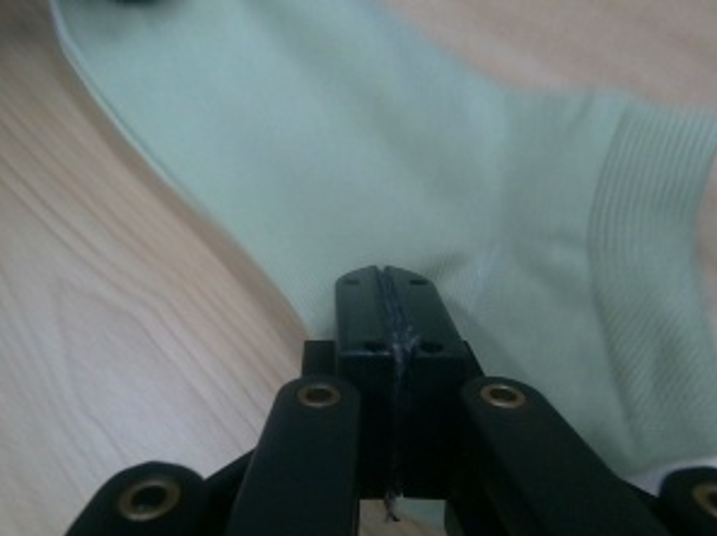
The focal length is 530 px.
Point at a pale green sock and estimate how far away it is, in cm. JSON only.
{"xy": [360, 158], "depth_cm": 12.9}
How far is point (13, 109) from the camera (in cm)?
15.4
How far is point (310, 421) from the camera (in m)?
0.066
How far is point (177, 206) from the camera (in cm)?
13.6
